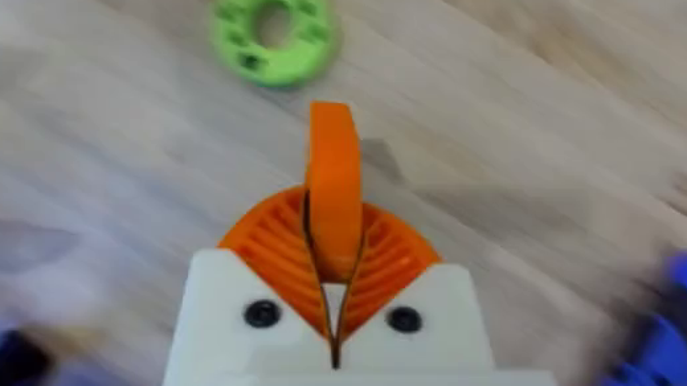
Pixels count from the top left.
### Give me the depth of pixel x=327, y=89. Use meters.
0.391 m

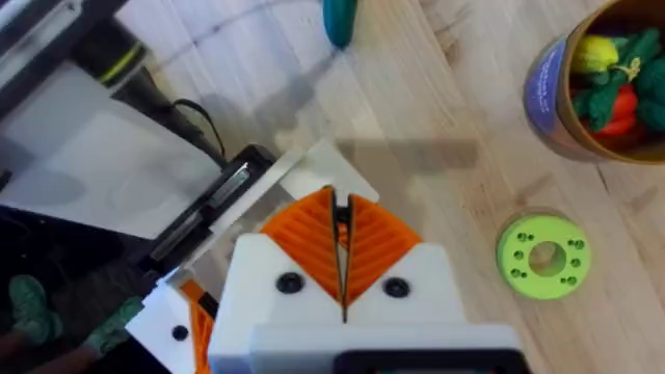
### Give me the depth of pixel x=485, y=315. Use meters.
0.414 m

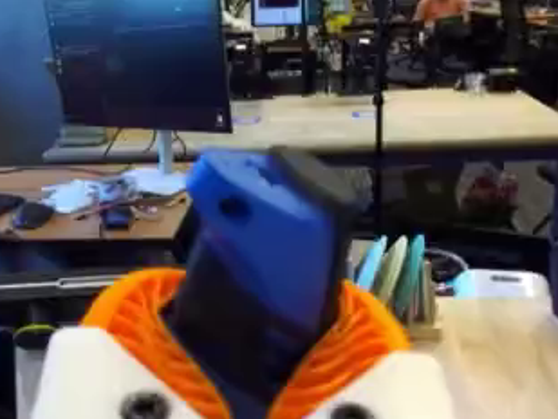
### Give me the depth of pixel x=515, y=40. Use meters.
5.006 m

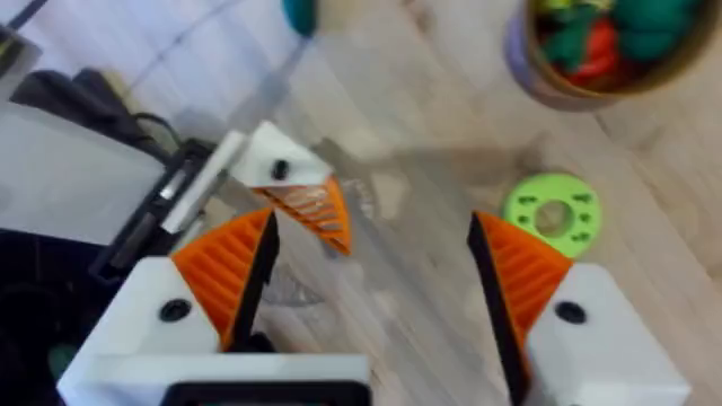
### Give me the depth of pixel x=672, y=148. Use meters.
0.396 m

